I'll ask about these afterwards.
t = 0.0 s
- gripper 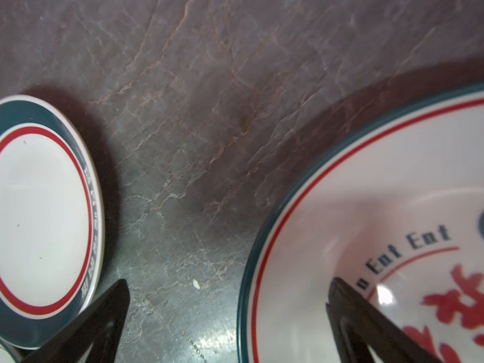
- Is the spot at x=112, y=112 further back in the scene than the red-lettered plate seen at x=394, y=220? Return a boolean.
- true
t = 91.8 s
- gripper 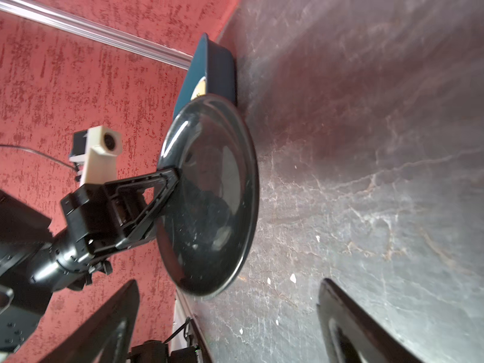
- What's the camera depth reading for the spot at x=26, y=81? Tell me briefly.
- Around 50.7 cm.
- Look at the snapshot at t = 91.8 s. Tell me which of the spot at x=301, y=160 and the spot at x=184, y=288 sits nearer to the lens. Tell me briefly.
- The spot at x=184, y=288 is closer.
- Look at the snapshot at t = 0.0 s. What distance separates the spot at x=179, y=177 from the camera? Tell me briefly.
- Maybe 12.9 cm.
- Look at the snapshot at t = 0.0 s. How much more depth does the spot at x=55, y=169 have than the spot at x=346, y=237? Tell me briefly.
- 4.7 cm, approximately.
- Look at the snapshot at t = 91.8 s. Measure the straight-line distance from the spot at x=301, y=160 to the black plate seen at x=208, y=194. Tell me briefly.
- About 12.4 cm, straight-line.
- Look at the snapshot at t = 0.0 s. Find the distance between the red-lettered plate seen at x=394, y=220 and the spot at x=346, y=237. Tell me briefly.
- Approximately 2.1 cm.
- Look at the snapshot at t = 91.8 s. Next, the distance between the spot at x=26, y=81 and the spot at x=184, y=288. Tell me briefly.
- It's about 73.0 cm.
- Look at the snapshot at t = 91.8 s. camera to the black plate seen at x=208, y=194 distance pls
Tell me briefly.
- Maybe 17.7 cm.
